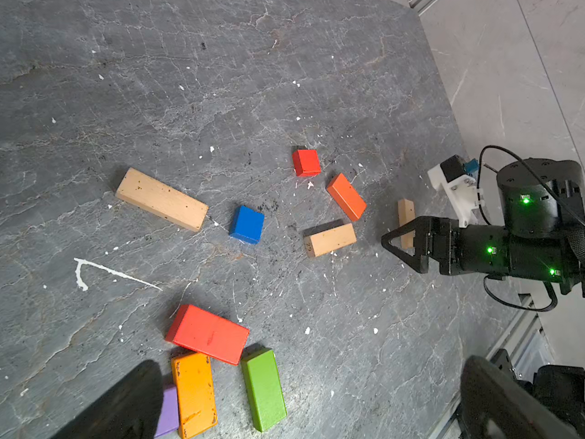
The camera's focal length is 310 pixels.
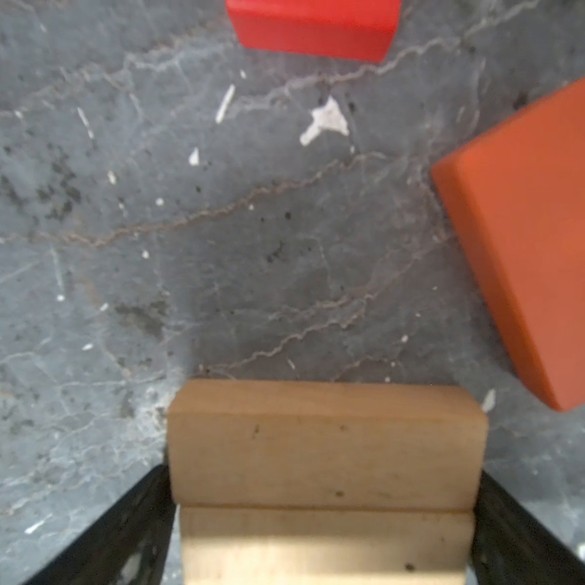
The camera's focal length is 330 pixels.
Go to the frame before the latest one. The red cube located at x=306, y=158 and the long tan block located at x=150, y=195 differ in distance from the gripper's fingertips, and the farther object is the red cube.
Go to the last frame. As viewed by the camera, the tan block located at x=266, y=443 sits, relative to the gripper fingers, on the left.
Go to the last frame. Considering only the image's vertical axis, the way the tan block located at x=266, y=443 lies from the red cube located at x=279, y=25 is down.
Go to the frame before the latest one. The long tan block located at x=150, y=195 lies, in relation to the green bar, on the left side of it in the image.
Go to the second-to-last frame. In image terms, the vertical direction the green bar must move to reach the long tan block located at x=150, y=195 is up.
